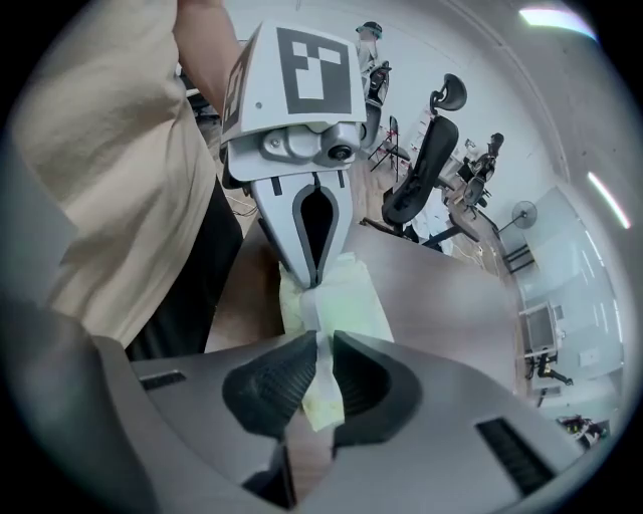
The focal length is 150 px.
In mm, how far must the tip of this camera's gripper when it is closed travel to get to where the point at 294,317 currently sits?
39

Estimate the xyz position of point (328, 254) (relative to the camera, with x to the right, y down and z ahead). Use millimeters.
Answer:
(2, -3, 141)

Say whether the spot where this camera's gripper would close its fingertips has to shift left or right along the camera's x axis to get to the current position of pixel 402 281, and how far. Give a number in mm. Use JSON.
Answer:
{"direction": "right", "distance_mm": 143}

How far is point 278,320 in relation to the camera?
0.172 meters

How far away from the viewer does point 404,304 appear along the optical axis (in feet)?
0.762

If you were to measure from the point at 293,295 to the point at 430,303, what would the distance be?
0.837 ft

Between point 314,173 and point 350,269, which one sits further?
point 350,269

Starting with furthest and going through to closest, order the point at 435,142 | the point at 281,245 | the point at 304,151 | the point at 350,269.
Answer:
the point at 435,142, the point at 350,269, the point at 281,245, the point at 304,151

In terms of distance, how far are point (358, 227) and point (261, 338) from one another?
239 millimetres

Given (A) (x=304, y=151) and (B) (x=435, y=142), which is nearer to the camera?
(A) (x=304, y=151)

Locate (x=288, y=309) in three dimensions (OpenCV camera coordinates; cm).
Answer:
(-3.6, 5.1, 14.0)

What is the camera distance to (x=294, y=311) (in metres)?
0.138

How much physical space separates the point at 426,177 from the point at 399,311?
74.9 centimetres

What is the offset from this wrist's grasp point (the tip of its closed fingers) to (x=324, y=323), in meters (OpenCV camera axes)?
(0.005, 0.009, 0.029)

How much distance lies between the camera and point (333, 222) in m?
0.137

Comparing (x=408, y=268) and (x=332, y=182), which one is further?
(x=408, y=268)

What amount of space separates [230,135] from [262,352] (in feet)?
0.390

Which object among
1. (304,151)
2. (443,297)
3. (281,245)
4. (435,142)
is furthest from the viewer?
(435,142)

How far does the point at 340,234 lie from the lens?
5.76 inches

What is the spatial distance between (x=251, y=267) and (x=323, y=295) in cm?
11.2

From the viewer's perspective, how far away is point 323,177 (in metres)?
0.118

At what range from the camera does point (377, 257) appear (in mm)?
261

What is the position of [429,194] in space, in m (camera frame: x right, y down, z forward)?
(0.537, -0.330, 0.664)

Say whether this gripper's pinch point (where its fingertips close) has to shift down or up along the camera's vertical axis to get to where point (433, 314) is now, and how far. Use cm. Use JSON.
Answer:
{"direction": "down", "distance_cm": 5.4}

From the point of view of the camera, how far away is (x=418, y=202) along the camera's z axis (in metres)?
0.734

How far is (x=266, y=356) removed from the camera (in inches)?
2.44

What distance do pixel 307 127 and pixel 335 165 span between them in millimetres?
40
